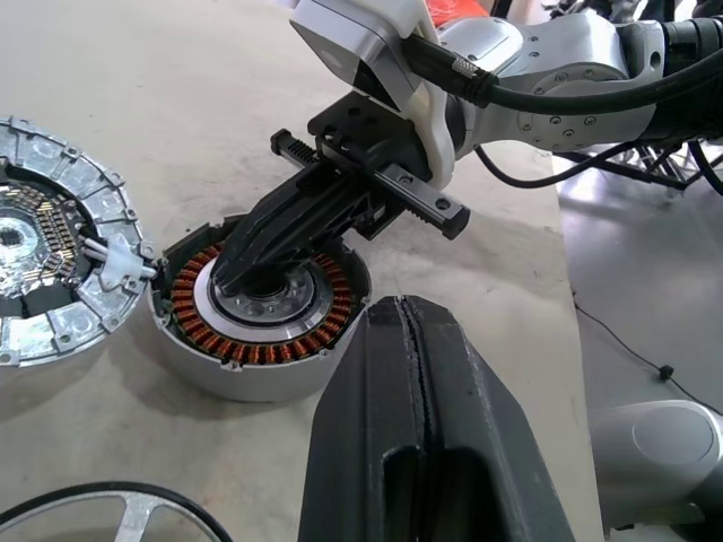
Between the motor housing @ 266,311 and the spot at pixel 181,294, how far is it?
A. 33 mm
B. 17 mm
A

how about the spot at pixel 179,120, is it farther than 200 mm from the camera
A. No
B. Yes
B

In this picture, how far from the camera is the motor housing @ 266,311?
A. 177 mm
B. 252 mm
A

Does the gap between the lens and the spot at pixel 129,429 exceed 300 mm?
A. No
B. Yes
A

